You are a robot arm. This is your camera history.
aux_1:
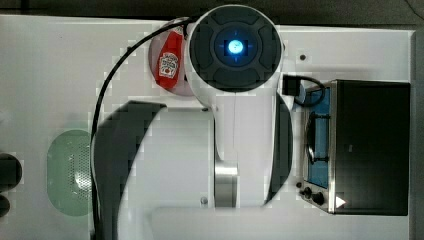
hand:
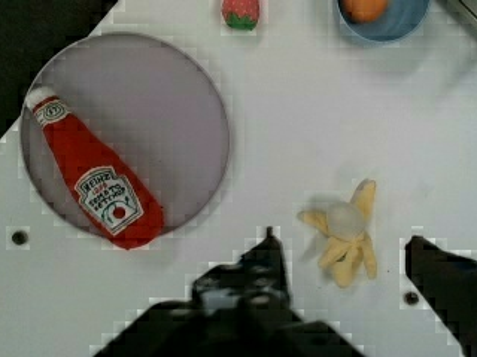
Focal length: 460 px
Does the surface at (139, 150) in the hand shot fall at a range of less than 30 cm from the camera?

No

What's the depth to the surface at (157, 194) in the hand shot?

Depth: 56.8 cm.

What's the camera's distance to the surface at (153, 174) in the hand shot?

56.8 cm, roughly.

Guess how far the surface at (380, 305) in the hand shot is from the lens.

About 56.6 cm from the camera.

